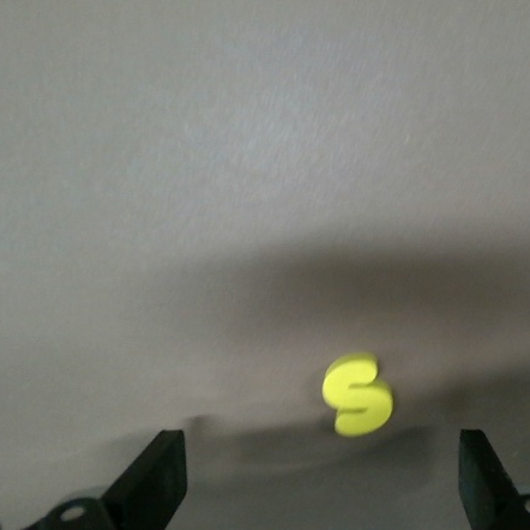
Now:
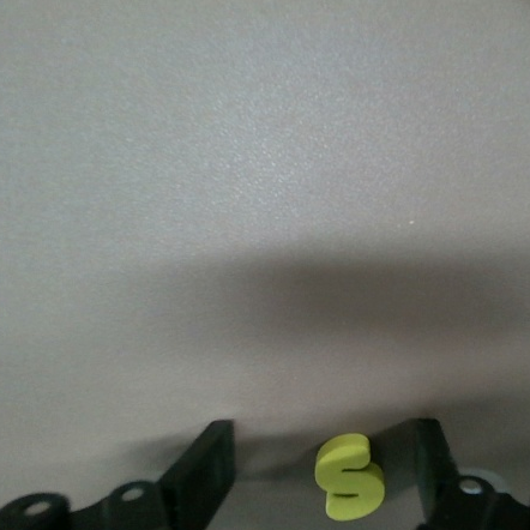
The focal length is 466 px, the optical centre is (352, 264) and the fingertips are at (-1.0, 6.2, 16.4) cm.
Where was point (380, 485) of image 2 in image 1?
[388, 400]
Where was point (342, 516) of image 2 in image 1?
[352, 430]
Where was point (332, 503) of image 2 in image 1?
[341, 419]
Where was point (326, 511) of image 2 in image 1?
[336, 428]
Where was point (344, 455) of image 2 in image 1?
[351, 371]
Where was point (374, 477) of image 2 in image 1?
[382, 393]
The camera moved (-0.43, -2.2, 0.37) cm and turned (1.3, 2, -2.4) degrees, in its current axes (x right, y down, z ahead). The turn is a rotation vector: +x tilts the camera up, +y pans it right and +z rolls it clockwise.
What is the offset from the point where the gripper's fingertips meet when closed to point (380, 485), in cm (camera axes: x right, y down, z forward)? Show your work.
Match in image 1: (388, 400)
Lens distortion: small
Without the rotation = (388, 400) rotated by (-1.3, -2, 2.4) degrees = (366, 412)
Disparity in y = 412 - 485 = -73 px
Pixels from centre = 412 - 264 = 148 px
Depth = (focal length * move down - pixels from centre * move ahead) / disparity = (466 * (-2.2) - 148 * 0.37) / (-73) = (-1025.2 - 54.76) / (-73) = -1079.96 / (-73) = 14.8 cm
Right of the camera = (x - centre x) * depth / focal length = (380 - 352) * 14.8 / 466 = 0.9 cm
Down from the camera = (y - centre y) * depth / focal length = (485 - 264) * 14.8 / 466 = 7.0 cm
Offset = (right, down, depth) - fingertips = (0.9, 7.0, 14.8) - (-1.0, 6.2, 16.4) = (1.9, 0.8, -1.6) cm
Would closing now pinch that exact spot? yes
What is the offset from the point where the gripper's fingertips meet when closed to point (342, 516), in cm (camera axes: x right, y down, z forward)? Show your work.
Match in image 1: (352, 430)
Lens distortion: small
Without the rotation = (352, 430) rotated by (-1.3, -2, 2.4) degrees = (328, 442)
Disparity in y = 442 - 516 = -74 px
Pixels from centre = 442 - 264 = 178 px
Depth = (focal length * move down - pixels from centre * move ahead) / disparity = (466 * (-2.2) - 178 * 0.37) / (-74) = (-1025.2 - 65.86) / (-74) = -1091.06 / (-74) = 14.7 cm
Right of the camera = (x - centre x) * depth / focal length = (342 - 352) * 14.7 / 466 = -0.3 cm
Down from the camera = (y - centre y) * depth / focal length = (516 - 264) * 14.7 / 466 = 7.9 cm
Offset = (right, down, depth) - fingertips = (-0.3, 7.9, 14.7) - (-1.0, 6.2, 16.4) = (0.7, 1.7, -1.7) cm
Would closing now pinch that exact spot? maybe
